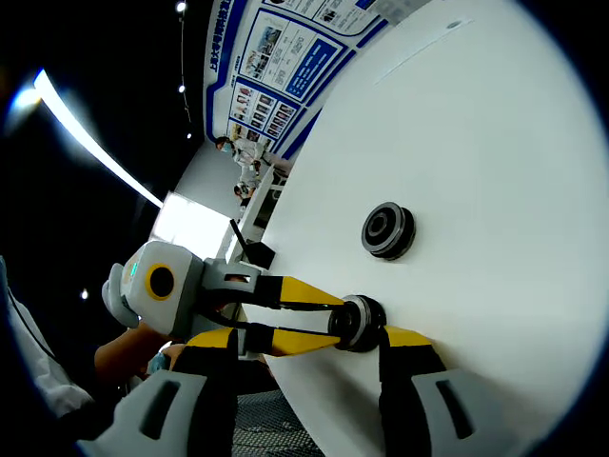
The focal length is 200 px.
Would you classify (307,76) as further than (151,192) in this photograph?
No

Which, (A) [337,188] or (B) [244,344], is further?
(A) [337,188]

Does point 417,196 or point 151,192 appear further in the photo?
point 151,192

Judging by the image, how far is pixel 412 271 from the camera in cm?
12.2

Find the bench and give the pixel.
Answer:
(476,144)

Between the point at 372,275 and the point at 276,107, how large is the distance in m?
3.10

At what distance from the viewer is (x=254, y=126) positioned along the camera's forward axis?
9.993ft

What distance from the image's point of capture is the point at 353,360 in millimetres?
130

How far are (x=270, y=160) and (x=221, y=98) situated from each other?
65.70 inches

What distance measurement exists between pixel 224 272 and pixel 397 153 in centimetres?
20.9

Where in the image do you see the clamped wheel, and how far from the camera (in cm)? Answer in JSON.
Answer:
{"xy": [360, 324], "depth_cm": 11.9}

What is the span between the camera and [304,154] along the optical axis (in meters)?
0.66

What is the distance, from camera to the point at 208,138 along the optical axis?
3.73m

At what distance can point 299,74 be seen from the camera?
1.87 meters

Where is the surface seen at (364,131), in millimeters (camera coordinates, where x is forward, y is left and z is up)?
(289, -92, 170)

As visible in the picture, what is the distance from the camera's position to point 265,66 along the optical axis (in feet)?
5.89

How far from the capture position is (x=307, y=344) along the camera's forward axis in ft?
0.39

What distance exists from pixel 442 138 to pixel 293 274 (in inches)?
10.35

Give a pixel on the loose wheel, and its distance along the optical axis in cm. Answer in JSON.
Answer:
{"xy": [387, 230], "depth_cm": 13.3}

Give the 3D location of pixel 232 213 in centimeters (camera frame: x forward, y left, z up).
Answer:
(401.6, 159.6, 47.0)
